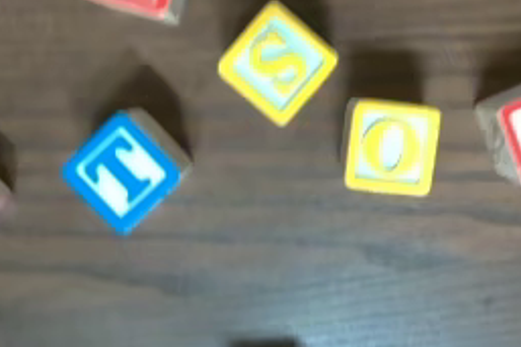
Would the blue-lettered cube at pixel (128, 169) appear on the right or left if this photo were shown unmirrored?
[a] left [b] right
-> a
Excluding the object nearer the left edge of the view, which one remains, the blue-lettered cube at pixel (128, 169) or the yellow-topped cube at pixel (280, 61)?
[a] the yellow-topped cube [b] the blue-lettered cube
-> a
